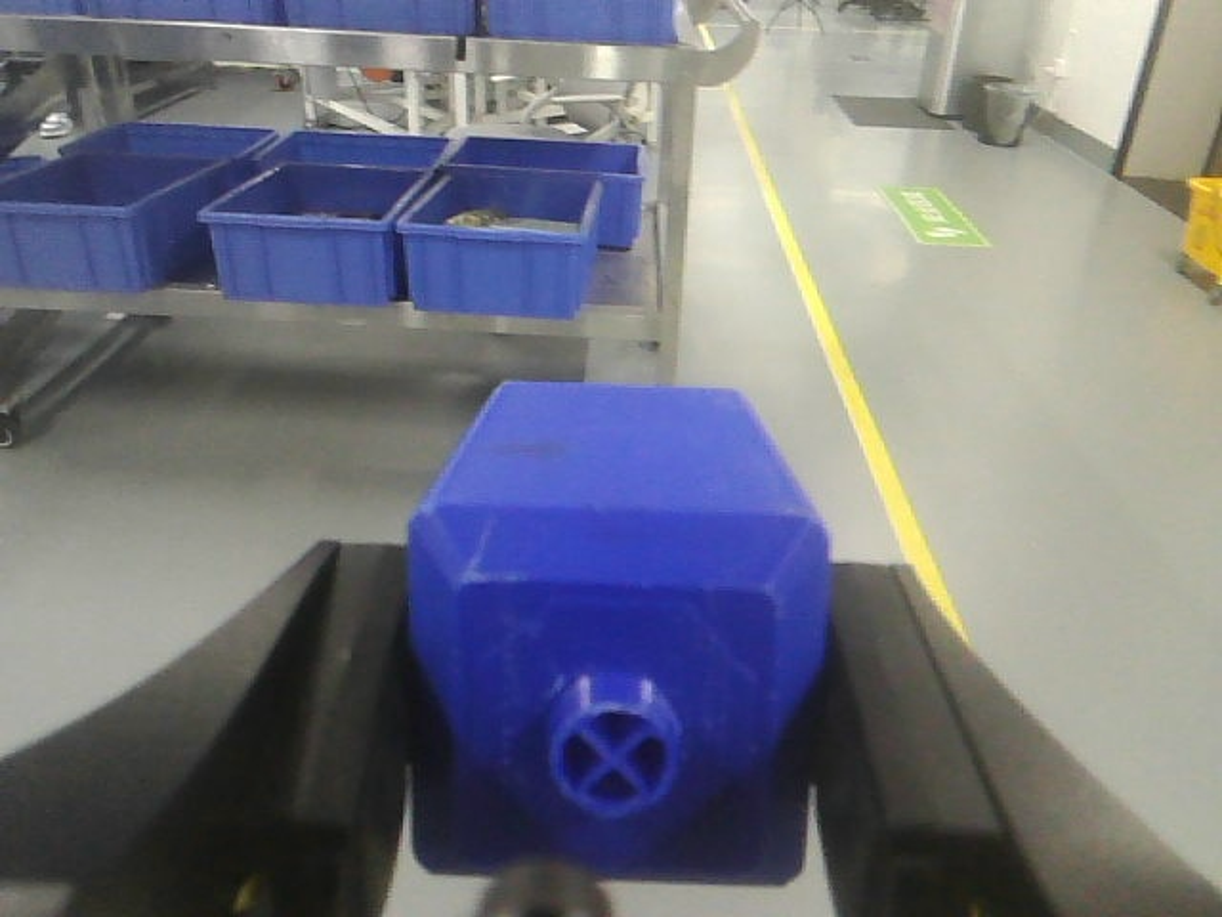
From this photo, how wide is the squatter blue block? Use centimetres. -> 4.2
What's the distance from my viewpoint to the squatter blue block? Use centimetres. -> 9.1
